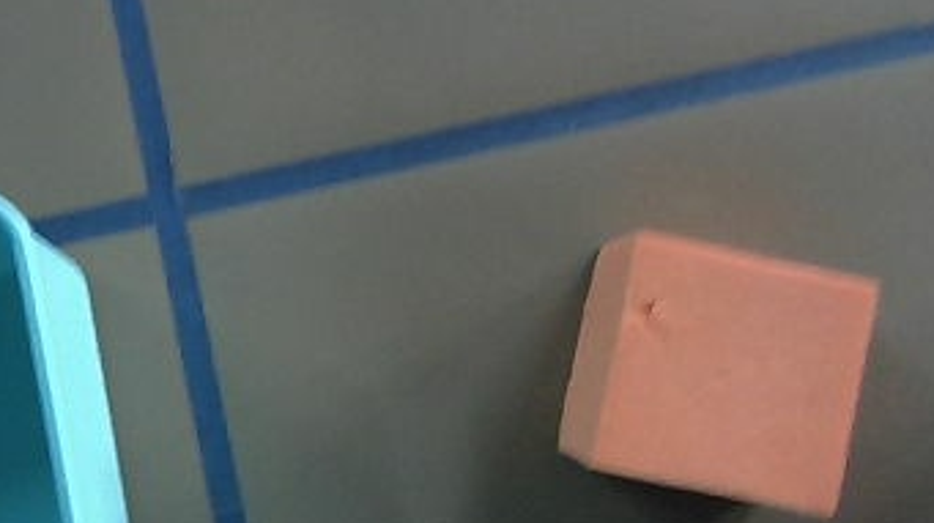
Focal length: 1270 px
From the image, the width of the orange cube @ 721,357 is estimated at 73 millimetres.
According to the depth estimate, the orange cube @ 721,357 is 327 millimetres from the camera.
